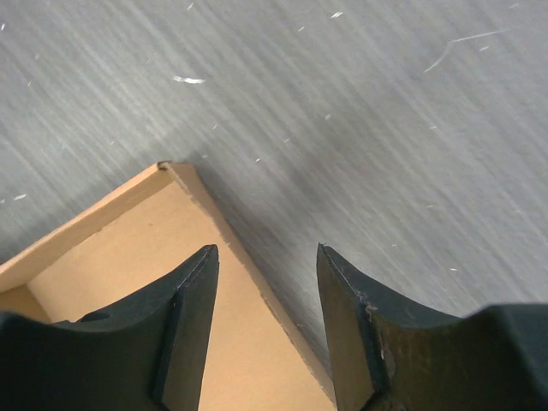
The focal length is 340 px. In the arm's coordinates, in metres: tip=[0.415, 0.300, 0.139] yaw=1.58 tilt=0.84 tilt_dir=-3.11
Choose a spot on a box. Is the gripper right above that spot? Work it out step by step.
Box: pixel (157, 220)
Where the gripper would land: (271, 227)
Offset right in the image ≈ -0.093 m
Offset up in the image ≈ 0.006 m
Image right, in the arm's axes = (cos(yaw), sin(yaw)) = (cos(1.58), sin(1.58)) = (-0.009, 1.000)
Image up, in the arm's axes = (-sin(yaw), cos(yaw)) = (-1.000, -0.009)
Move = offset right · image right + offset up · image up = -0.093 · (-0.009, 1.000) + 0.006 · (-1.000, -0.009) = (-0.005, -0.093) m
New position = tip + move = (0.415, 0.300) + (-0.005, -0.093) = (0.410, 0.207) m
Length of the move = √((-0.005)² + (-0.093)²) = 0.093 m
Lined up (within 0.02 m)? 0.093 ≥ 0.02, so no
